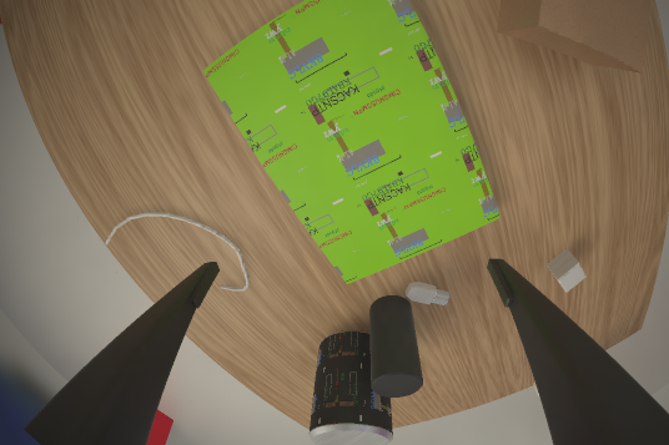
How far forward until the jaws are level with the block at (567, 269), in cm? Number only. 9.5
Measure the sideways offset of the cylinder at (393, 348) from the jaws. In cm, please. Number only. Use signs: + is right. 2.5
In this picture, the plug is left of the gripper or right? right
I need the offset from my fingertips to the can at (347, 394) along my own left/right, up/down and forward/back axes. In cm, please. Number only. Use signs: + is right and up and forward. -1.3, -17.1, 3.6
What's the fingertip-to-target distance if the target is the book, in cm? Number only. 10.7
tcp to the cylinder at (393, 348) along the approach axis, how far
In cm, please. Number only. 5.3
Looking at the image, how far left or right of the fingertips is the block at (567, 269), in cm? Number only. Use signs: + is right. 18.6
